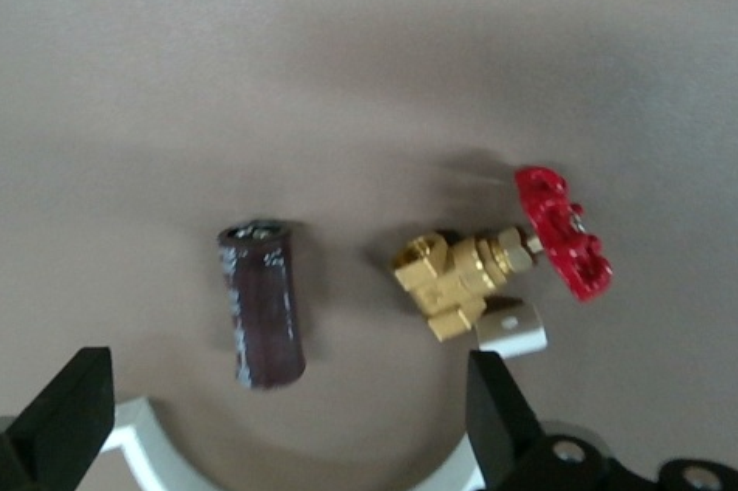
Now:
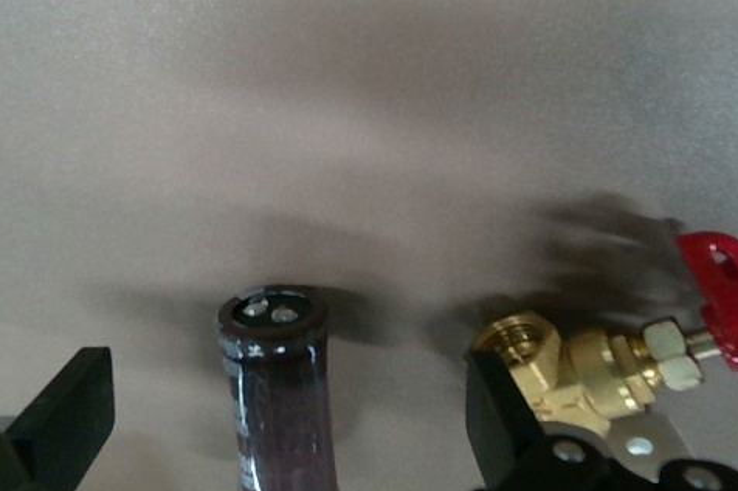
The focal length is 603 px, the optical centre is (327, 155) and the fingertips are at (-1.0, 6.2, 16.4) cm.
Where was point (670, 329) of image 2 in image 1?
[513, 233]
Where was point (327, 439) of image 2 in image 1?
[295, 321]
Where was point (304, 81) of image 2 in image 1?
[273, 78]
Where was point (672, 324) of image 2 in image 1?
[514, 229]
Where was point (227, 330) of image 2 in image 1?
[223, 245]
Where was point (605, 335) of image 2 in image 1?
[474, 240]
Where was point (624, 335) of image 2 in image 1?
[486, 239]
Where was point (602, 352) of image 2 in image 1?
[472, 252]
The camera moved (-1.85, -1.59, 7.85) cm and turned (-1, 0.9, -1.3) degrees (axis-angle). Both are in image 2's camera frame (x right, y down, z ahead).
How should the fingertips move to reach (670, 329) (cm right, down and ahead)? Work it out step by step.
Same point in image 1: (513, 233)
Lens distortion: small
With the camera's turn undone = (513, 233) rotated by (1, -0.9, 1.3) degrees = (501, 226)
Disparity in x = 501 - 670 = -169 px
Pixels from centre = 501 - 327 = 174 px
Depth = (focal length * move right - pixels from centre * move ahead) / disparity = (603 * (-1.85) - 174 * 7.85) / (-169) = (-1115.55 - 1365.9) / (-169) = -2481.45 / (-169) = 14.7 cm
Right of the camera ≈ 8.5 cm
Down from the camera ≈ 4.3 cm
From the fingertips = (right, down, depth) - fingertips = (8.5, 4.3, 14.7) - (-1.0, 6.2, 16.4) = (9.5, -1.9, -1.7) cm
Between the fingers? no
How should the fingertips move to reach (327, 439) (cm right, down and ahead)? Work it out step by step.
Same point in image 1: (295, 321)
Lens distortion: small
With the camera's turn undone = (295, 321) rotated by (1, -0.9, 1.3) degrees = (282, 309)
Disparity in y = 309 - 439 = -130 px
Pixels from centre = 309 - 155 = 154 px
Depth = (focal length * move down - pixels from centre * move ahead) / disparity = (603 * (-1.59) - 154 * 7.85) / (-130) = (-958.77 - 1208.9) / (-130) = -2167.67 / (-130) = 16.7 cm
Right of the camera = (x - centre x) * depth / focal length = (327 - 327) * 16.7 / 603 = 0.0 cm
Down from the camera = (y - centre y) * depth / focal length = (439 - 155) * 16.7 / 603 = 7.9 cm
From the fingertips = (right, down, depth) - fingertips = (0.0, 7.9, 16.7) - (-1.0, 6.2, 16.4) = (1.0, 1.7, 0.3) cm
Between the fingers? maybe
